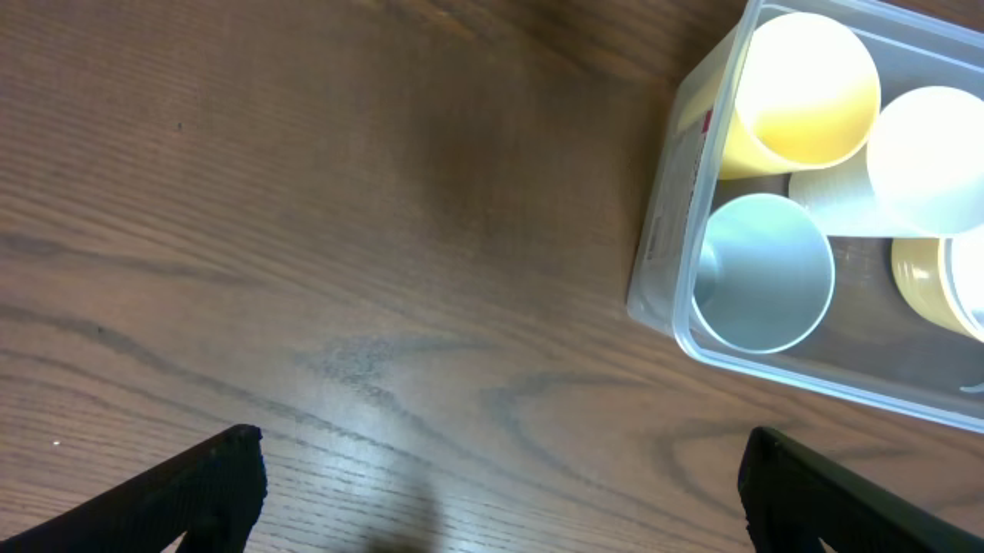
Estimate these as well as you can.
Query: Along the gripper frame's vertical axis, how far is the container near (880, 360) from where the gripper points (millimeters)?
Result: 128 millimeters down
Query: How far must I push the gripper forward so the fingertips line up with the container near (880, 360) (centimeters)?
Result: 20.9 centimeters
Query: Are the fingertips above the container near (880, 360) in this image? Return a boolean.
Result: false
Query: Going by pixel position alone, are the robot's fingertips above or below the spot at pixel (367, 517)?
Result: above
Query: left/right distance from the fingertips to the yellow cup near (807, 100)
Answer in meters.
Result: 0.167 meters to the right
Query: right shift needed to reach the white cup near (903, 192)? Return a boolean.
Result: true
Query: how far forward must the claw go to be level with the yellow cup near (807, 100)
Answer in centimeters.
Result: 21.0 centimeters
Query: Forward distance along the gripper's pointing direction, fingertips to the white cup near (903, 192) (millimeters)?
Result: 171 millimeters
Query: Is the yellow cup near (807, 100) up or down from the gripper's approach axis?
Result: up
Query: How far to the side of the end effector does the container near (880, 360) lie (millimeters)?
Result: 263 millimeters to the right
